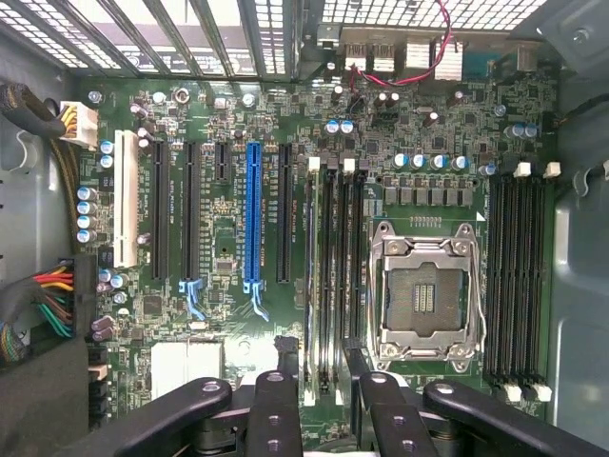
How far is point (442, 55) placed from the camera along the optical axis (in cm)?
21.7

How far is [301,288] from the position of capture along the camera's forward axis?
0.252m

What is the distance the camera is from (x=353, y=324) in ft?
0.828

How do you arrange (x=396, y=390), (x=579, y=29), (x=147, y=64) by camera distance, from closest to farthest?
(x=396, y=390), (x=579, y=29), (x=147, y=64)

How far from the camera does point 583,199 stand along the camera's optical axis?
9.33 inches

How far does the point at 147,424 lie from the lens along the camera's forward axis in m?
0.081

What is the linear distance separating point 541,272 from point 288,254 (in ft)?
0.573

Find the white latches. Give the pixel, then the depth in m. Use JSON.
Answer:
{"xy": [314, 164], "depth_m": 0.233}

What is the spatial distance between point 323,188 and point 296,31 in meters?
0.097

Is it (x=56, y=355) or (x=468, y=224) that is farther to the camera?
(x=468, y=224)

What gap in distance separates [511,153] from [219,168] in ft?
0.649

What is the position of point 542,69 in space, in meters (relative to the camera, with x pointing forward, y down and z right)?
(0.254, -0.112, 0.164)

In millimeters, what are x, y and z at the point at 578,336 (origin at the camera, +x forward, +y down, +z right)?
(238, 67, 176)

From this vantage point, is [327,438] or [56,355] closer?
[56,355]

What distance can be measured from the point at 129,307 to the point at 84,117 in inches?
4.85

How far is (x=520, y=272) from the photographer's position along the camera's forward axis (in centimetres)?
25.3

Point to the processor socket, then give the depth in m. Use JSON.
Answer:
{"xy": [424, 290], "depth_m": 0.253}

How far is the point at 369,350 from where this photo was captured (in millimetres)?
254

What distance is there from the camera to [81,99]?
244 mm
